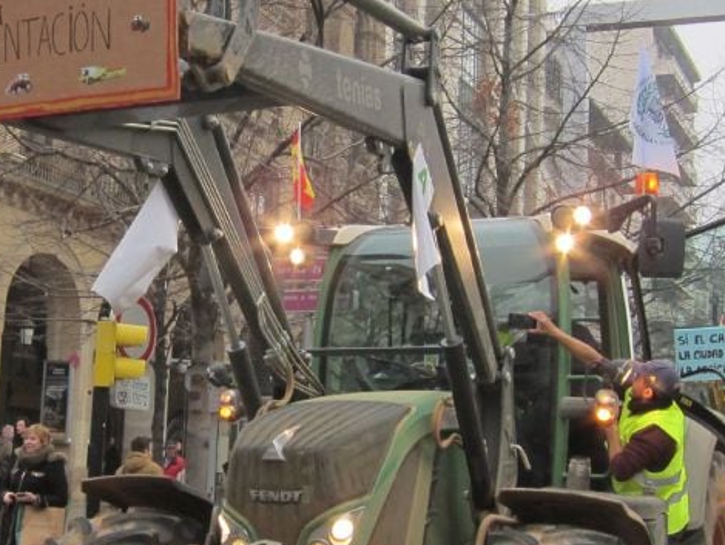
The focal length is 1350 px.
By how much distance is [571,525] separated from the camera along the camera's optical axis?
5.54 m

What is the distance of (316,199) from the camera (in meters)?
15.4

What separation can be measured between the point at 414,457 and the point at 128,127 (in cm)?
171

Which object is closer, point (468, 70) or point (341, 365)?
point (341, 365)

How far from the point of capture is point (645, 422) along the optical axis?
21.6ft

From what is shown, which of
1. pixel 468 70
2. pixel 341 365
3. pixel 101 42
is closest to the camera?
pixel 101 42

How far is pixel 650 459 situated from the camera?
6.50m

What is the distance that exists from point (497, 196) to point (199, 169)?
11.8 metres

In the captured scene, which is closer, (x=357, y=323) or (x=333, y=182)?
(x=357, y=323)

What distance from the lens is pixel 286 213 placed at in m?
7.87

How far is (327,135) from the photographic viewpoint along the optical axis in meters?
16.2

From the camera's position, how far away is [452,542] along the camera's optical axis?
559 cm

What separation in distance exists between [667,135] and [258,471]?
1212 centimetres

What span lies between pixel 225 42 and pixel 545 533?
7.24 feet

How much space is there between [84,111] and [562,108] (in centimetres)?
1708

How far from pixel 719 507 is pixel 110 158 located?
6776mm

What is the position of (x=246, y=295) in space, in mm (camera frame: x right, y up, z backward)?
(-517, -102, -5948)

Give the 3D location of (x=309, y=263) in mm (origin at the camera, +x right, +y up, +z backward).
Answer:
(-285, 49, -7159)

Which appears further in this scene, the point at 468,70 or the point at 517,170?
the point at 468,70

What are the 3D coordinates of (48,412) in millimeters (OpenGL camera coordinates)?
(-6051, -2705, -25473)

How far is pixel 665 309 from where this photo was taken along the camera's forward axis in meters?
13.9

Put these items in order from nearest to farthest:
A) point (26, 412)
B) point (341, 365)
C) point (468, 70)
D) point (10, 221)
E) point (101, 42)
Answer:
point (101, 42)
point (341, 365)
point (468, 70)
point (10, 221)
point (26, 412)

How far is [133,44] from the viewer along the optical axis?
4.44 m
